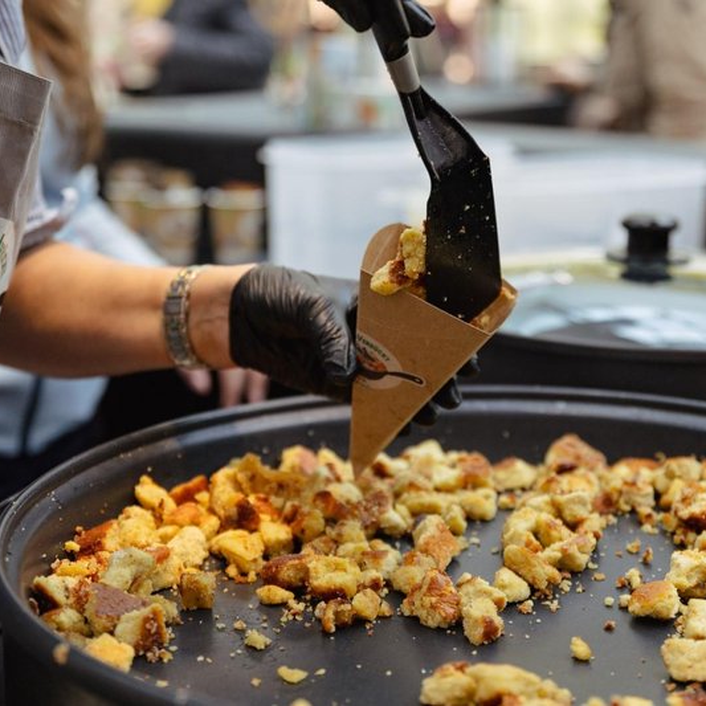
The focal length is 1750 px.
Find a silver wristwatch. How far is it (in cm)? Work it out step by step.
Location: (180, 319)
Opposite edges: (180, 270), (182, 368)
Span in pixels = √((182 − 180)² + (368 − 270)²) = 98 px
Physical span ≈ 7.7 cm
Distance = focal length × physical span ÷ span in pixels = 1750 × 7.7 ÷ 98 = 137.5 cm
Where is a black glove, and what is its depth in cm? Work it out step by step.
Location: (292, 331)
Opposite edges: (239, 280), (350, 395)
Span in pixels = √((350 − 239)² + (395 − 280)²) = 160 px
Physical span ≈ 12.0 cm
Distance = focal length × physical span ÷ span in pixels = 1750 × 12.0 ÷ 160 = 131.2 cm
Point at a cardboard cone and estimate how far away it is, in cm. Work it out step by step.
Location: (407, 351)
Opposite edges: (359, 470), (404, 227)
Span in pixels = √((404 − 359)² + (470 − 227)²) = 247 px
Physical span ≈ 17.0 cm
Distance = focal length × physical span ÷ span in pixels = 1750 × 17.0 ÷ 247 = 120.4 cm
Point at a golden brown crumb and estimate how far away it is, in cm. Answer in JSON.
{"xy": [701, 661], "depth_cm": 106.6}
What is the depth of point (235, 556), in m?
1.211
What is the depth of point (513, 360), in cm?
147.0
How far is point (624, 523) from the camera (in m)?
1.284
